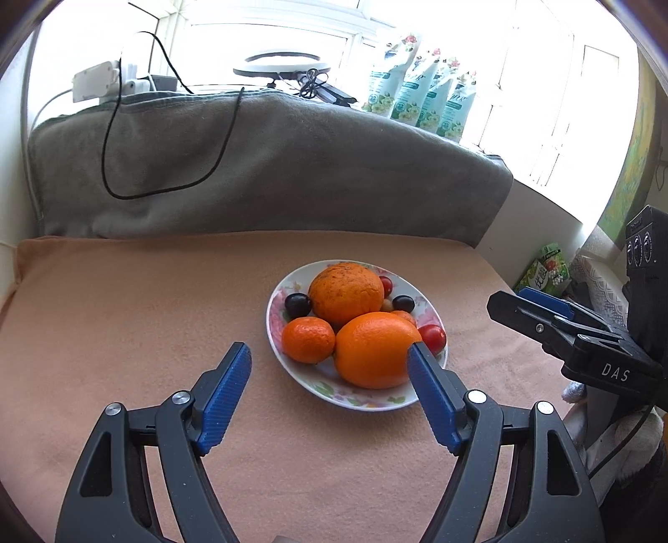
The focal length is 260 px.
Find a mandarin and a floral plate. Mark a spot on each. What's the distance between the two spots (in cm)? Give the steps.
Mandarin: pixel (308, 339), depth ≈ 18.3 cm
Floral plate: pixel (326, 389), depth ≈ 18.3 cm
Gap in the image plane ≈ 4.3 cm
Depth gap = 18.3 - 18.3 = 0.0 cm
Straight-line distance = √(gap in the image plane² + depth gap²) = √(4.3² + 0.0²) = 4.3 cm
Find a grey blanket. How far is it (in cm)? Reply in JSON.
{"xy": [267, 167], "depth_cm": 26.9}
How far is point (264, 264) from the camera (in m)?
0.311
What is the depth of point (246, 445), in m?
0.155
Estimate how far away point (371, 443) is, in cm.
17.3
